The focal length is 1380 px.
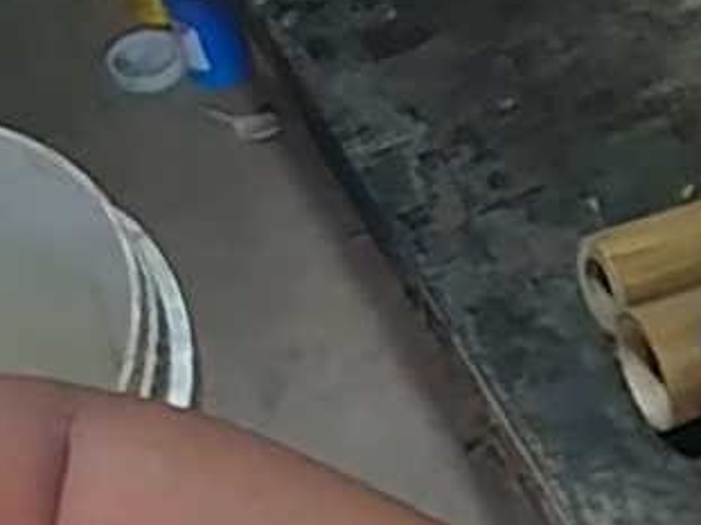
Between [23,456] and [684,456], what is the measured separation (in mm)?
381

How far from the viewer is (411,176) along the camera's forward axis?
0.769 m

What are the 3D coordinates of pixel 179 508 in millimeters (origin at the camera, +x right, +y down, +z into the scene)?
(-40, 57, 330)

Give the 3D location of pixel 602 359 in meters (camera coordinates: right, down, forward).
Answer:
(0.126, 0.048, 0.682)

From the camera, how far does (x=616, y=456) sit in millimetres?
642

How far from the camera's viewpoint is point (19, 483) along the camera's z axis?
33.6 cm

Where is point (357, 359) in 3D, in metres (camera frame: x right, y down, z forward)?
(0.008, 0.096, 1.380)

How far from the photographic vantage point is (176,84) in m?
1.630

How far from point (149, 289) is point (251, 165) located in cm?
78.1

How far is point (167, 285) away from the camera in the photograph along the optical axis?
0.837m

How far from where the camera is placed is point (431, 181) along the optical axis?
2.517ft

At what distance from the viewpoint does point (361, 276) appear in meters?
1.372

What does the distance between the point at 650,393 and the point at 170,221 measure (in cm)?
93.4

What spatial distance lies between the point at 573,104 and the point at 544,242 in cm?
11.0

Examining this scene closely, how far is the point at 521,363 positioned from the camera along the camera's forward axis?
67.8cm

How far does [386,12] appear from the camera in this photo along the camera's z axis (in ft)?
2.854

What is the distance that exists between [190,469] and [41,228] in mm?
531
